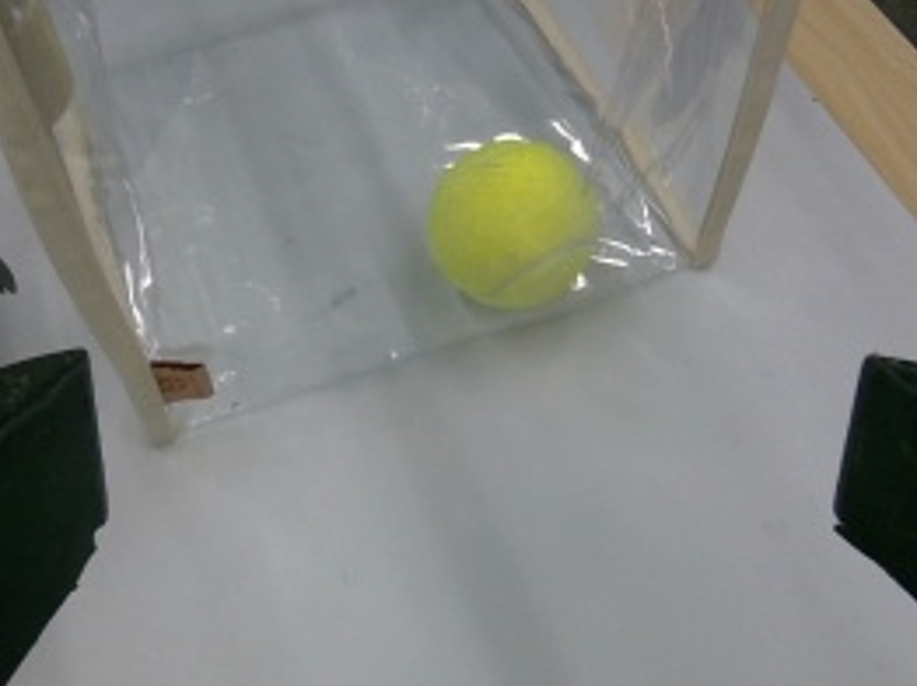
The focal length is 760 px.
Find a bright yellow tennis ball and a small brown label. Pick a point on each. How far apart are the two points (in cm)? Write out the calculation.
Bright yellow tennis ball: pixel (512, 218), depth ~ 27.3 cm
Small brown label: pixel (180, 376), depth ~ 25.3 cm
Offset across the image ~ 12.6 cm
Depth offset = 27.3 - 25.3 = 2.0 cm
Straight-line distance = sqrt(offset across the image**2 + depth offset**2) = sqrt(12.6**2 + 2.0**2) = 12.8 cm
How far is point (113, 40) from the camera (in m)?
0.391
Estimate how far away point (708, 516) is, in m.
0.284
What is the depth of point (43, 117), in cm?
15.9
